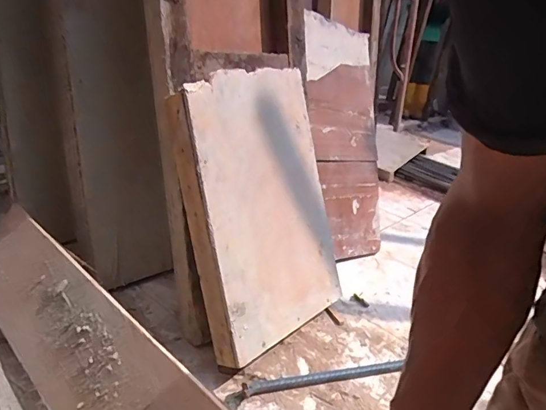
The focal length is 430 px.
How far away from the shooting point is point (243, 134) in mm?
896

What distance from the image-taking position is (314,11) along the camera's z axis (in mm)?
1339

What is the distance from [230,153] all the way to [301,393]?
50.8cm

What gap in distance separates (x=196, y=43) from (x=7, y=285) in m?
0.630

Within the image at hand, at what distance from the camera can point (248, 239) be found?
2.888ft

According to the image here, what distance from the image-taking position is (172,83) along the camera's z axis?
2.725 feet

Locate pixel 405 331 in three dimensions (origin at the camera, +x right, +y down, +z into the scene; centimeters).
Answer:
(34.1, 32.8, 113.7)

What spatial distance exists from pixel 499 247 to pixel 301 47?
34.48 inches

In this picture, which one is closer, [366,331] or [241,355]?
[241,355]

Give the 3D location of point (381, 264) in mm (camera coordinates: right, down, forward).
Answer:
(358, 197, 1456)

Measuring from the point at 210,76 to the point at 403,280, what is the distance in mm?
889

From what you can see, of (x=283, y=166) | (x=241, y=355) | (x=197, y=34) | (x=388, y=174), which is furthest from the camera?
(x=388, y=174)

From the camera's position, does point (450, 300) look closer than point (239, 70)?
Yes

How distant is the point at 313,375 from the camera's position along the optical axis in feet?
2.969

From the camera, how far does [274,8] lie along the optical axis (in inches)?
42.75

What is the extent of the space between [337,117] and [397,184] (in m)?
1.009

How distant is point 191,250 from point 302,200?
313 millimetres

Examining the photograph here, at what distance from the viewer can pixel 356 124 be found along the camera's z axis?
4.858 ft

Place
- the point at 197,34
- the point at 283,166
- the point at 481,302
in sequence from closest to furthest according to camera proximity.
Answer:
the point at 481,302
the point at 197,34
the point at 283,166

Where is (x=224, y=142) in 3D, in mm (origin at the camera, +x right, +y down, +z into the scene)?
(-95, -123, 847)

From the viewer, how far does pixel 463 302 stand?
355 millimetres

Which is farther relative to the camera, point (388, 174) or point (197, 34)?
point (388, 174)

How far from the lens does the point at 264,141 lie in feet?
3.142
